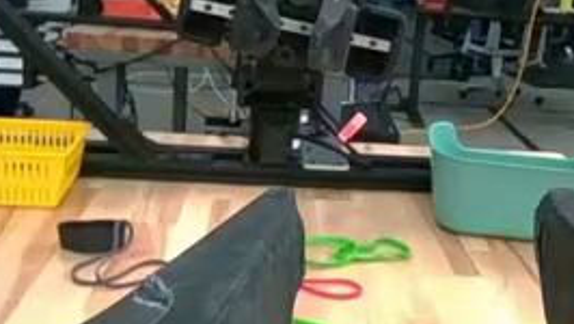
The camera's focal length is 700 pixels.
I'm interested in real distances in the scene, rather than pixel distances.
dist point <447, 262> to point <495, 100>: 3723 millimeters
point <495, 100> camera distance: 4121 millimeters
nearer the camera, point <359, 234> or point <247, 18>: Point <247, 18>
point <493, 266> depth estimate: 601 millimeters
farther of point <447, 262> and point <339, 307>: Point <447, 262>
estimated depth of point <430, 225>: 681 millimeters
